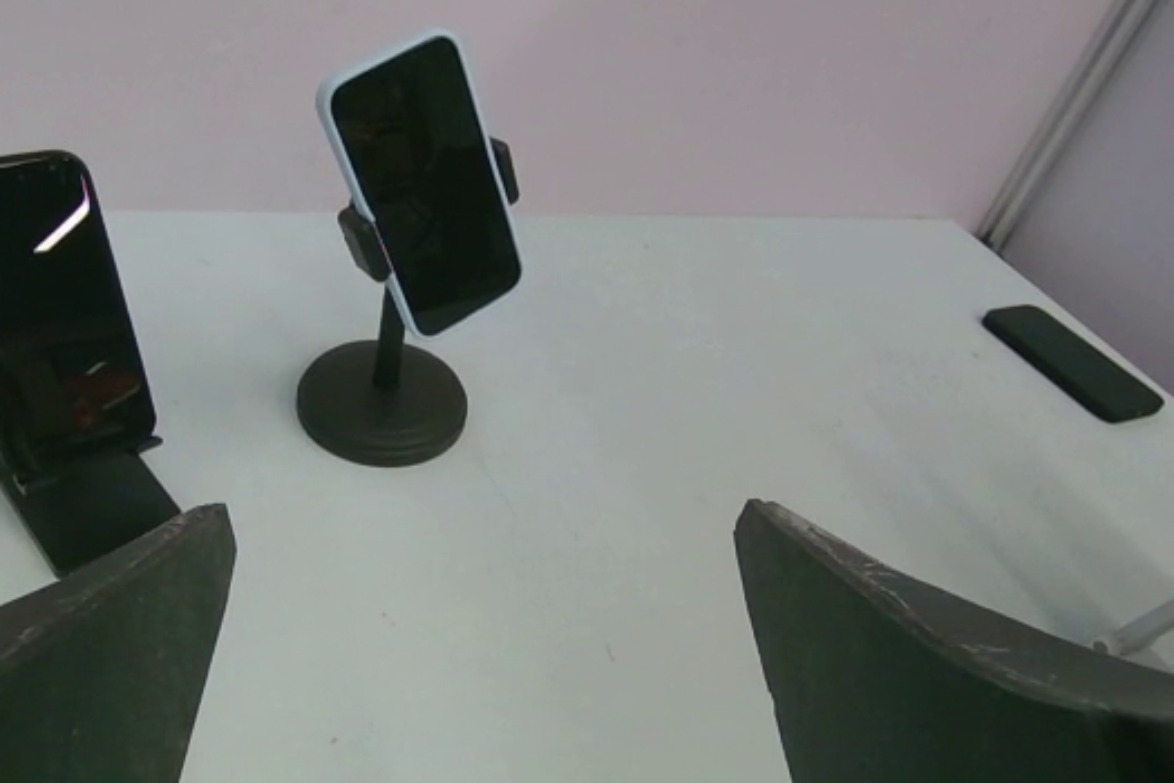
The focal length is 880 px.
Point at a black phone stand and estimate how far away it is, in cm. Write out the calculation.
Location: (86, 511)
Edges: (18, 511), (159, 438)
Size in the image = √((159 − 18)² + (511 − 438)²) = 159 px
Actual size ≈ 8.5 cm
Depth = focal length × actual size / size in the image = 880 × 8.5 / 159 = 47.0 cm
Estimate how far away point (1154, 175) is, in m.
0.85
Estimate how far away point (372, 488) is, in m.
0.53
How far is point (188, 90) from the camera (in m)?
0.66
